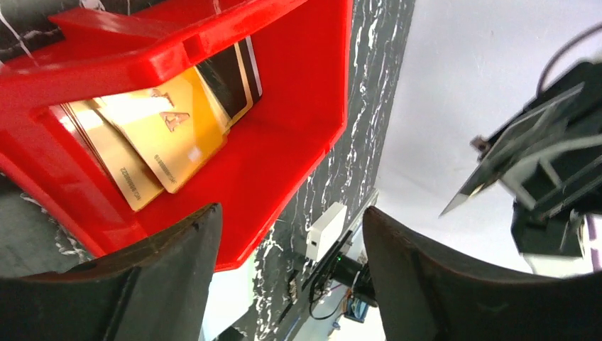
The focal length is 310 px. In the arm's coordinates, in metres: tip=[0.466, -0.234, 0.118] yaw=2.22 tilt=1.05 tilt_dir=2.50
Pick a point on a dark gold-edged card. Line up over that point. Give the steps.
Dark gold-edged card: at (138, 185)
Going straight down, the gripper lands at: (167, 158)
Error right in the picture ≈ -0.018 m
Error up in the picture ≈ -0.011 m
Picture right, in the arm's axes = (cos(yaw), sin(yaw)) = (cos(2.22), sin(2.22)) = (-0.605, 0.797)
Picture up, in the arm's axes = (-sin(yaw), cos(yaw)) = (-0.797, -0.605)
Move = error right · picture right + error up · picture up = -0.018 · (-0.605, 0.797) + (-0.011) · (-0.797, -0.605) = (0.020, -0.008) m
Target = tip + move = (0.466, -0.234) + (0.020, -0.008) = (0.486, -0.242) m
Distance to move = √(0.020² + (-0.008)²) = 0.022 m
Lined up before moving (within 0.02 m)? 0.022 ≥ 0.02, so no
